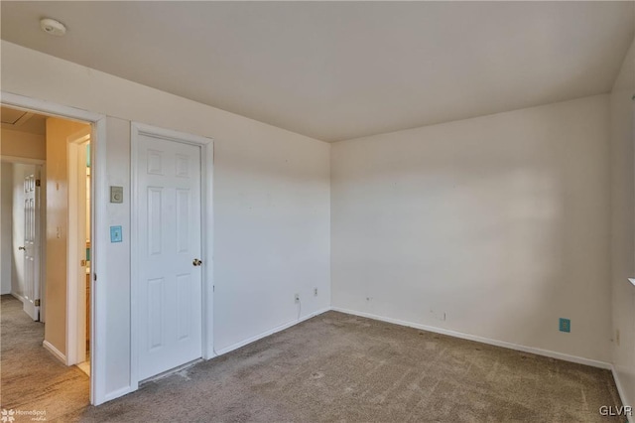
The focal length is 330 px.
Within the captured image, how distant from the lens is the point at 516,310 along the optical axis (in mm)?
3314

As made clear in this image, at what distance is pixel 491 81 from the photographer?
2.64 m

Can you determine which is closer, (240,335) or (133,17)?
(133,17)

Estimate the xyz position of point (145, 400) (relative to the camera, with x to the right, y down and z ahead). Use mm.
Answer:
(-1280, 1406, 2422)

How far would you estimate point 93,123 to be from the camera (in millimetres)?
2420

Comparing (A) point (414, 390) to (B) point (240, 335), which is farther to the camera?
(B) point (240, 335)

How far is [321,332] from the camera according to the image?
3848 mm

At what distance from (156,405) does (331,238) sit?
2.98 m

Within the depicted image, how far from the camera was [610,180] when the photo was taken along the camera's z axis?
2.84m

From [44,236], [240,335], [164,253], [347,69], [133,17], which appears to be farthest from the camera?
[44,236]

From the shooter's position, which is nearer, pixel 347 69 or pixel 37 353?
pixel 347 69

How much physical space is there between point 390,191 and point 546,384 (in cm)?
246

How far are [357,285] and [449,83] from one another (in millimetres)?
2820

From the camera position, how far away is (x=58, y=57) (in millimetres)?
2189

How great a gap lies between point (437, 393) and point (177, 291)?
7.68ft

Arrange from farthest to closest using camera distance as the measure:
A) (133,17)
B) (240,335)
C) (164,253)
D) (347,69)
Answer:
1. (240,335)
2. (164,253)
3. (347,69)
4. (133,17)

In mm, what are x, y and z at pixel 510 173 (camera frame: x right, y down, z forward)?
(1992, -394, 3361)

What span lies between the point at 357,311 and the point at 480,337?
1.55 meters

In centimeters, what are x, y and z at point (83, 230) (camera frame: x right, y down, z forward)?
(-227, 19, 316)

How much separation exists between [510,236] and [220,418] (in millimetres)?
3106

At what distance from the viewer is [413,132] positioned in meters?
4.03

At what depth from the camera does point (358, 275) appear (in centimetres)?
451

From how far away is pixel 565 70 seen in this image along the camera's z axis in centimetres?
243
